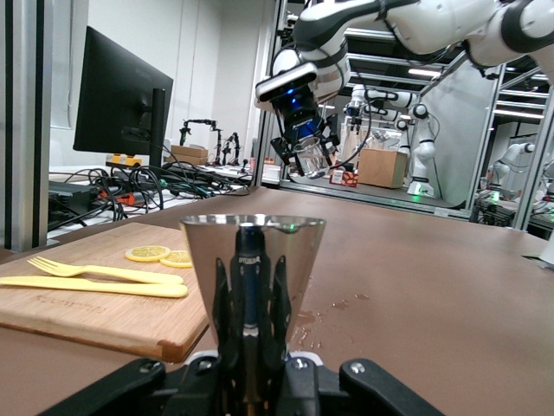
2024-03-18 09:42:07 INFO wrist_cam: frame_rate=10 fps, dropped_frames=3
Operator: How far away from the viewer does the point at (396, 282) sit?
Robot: 54.1 cm
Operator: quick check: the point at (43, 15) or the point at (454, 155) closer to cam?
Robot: the point at (43, 15)
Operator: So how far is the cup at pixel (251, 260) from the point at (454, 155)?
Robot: 269.3 cm
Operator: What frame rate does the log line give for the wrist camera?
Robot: The log gives a frame rate of 10 fps.
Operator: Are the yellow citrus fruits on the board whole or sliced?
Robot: Sliced
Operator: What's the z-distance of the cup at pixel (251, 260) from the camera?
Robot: 10.6 cm
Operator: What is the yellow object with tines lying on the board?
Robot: A fork
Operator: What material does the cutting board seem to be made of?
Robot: Wood
